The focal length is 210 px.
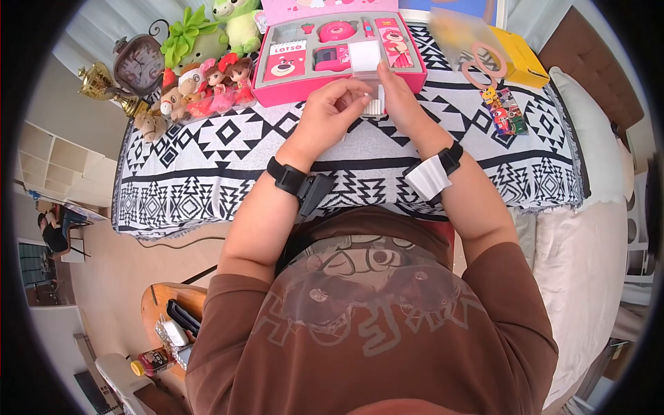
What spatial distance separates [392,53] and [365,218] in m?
0.334

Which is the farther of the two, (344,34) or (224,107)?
(224,107)

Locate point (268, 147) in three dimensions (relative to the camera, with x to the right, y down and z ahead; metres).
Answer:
(-0.133, -0.110, 0.371)

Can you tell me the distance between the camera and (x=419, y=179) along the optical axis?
297 millimetres

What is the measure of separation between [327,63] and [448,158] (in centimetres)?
26.6

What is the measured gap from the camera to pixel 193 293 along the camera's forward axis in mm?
371

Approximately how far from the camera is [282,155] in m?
0.290

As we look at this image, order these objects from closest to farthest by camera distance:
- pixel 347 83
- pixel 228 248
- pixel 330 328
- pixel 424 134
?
1. pixel 330 328
2. pixel 347 83
3. pixel 424 134
4. pixel 228 248

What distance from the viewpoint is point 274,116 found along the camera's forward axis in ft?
1.247

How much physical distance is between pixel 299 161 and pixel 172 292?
18.19 inches

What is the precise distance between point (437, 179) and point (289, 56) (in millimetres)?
362

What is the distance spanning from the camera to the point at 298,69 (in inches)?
13.02

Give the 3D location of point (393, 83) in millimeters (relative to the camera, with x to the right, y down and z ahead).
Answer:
(75, -172, 253)

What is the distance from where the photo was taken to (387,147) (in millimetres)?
351

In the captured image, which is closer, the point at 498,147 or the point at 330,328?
the point at 330,328

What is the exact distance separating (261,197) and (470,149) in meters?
0.376

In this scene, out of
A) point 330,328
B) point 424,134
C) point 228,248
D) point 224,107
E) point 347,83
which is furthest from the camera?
point 224,107

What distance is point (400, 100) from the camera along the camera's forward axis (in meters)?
0.260

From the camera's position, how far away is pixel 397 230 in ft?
1.301

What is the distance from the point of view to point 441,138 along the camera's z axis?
27.4 centimetres

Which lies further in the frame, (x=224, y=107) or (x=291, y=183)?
(x=224, y=107)

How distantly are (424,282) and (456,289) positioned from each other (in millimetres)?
44

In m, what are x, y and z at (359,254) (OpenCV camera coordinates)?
(0.030, 0.074, 0.324)
